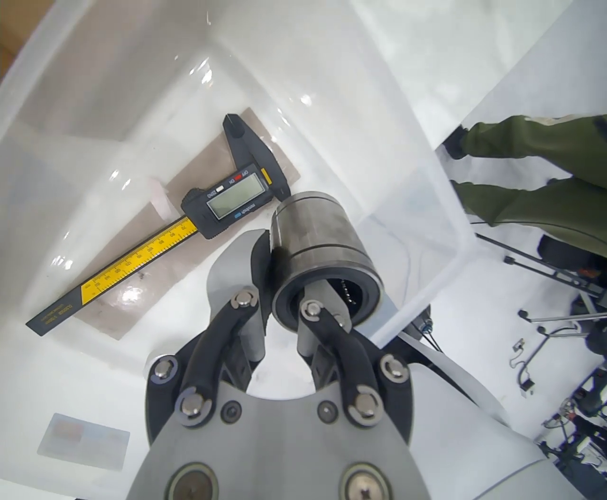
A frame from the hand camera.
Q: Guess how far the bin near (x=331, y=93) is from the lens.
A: approximately 6.6 in
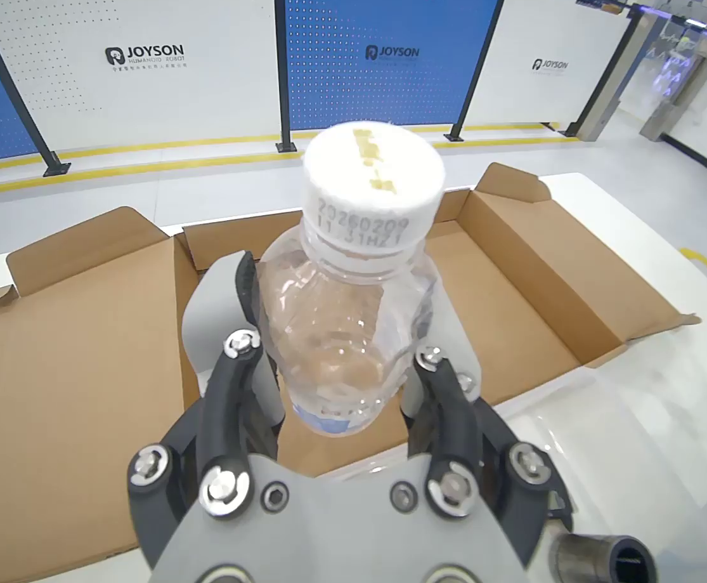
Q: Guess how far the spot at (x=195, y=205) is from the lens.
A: approximately 67.8 in
